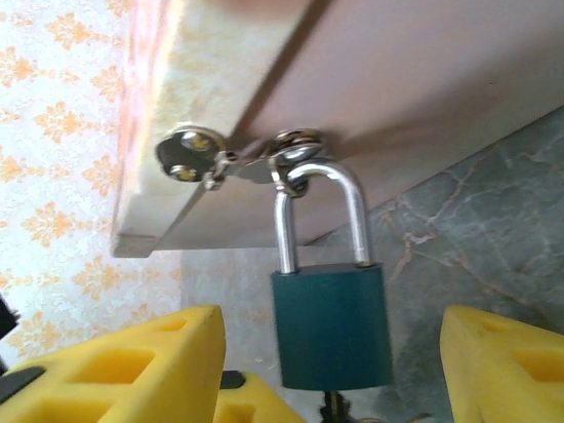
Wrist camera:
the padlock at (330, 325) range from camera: 8 centimetres
